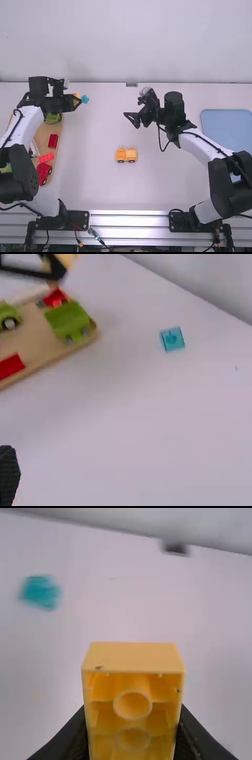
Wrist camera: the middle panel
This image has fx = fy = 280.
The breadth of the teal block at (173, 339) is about 3.5cm.
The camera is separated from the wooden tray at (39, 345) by 50.2cm.
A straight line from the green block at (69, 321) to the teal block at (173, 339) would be 18.1cm long.
